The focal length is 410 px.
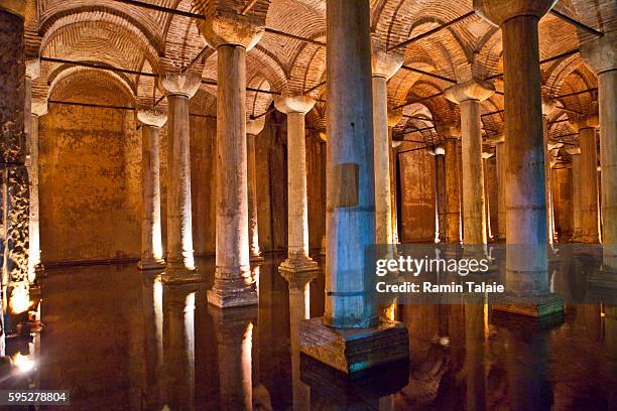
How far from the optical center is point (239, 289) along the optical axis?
725 cm

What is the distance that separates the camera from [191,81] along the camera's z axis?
1013cm

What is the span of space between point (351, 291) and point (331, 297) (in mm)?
239

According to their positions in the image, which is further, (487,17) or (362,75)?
(487,17)

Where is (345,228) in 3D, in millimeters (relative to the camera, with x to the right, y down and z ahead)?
(387, 238, 4320)

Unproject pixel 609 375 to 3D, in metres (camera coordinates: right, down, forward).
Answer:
(2.87, 1.62, 3.93)

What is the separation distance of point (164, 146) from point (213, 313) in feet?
39.5

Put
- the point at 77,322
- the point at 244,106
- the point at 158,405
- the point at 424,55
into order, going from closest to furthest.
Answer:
the point at 158,405 → the point at 77,322 → the point at 244,106 → the point at 424,55

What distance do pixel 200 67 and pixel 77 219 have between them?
345 inches

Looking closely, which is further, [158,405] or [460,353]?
[460,353]

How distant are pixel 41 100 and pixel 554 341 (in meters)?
12.7

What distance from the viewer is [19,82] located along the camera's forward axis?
5020mm

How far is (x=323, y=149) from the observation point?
65.9 ft

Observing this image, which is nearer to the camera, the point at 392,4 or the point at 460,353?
the point at 460,353

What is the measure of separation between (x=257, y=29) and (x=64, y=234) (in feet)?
39.1

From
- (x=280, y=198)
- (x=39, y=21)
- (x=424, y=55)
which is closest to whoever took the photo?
(x=39, y=21)

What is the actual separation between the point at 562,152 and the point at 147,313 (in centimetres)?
2945

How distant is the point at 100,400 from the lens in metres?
3.59

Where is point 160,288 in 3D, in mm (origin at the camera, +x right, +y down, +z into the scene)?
(-3345, 1884, 9312)

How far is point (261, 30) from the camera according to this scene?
7.62m

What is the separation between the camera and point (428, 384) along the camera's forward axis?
379 cm

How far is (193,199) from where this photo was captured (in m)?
17.6

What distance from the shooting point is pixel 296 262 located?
11.5 metres
